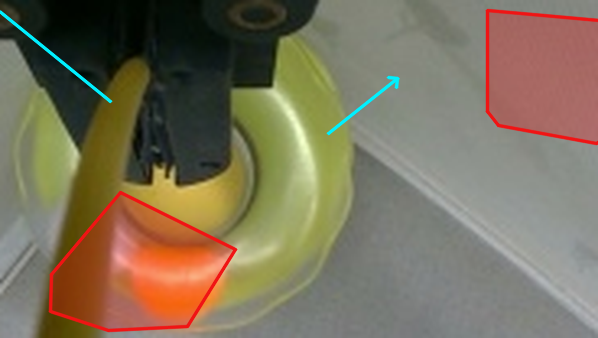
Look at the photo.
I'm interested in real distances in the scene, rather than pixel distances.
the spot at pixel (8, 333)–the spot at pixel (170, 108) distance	184 mm
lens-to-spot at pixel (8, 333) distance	240 mm
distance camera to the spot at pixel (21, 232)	244 mm
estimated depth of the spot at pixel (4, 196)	222 mm
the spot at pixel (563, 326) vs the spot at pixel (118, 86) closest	The spot at pixel (118, 86)
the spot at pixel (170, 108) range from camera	91 mm
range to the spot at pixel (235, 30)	78 mm
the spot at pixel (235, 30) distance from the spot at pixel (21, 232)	194 mm
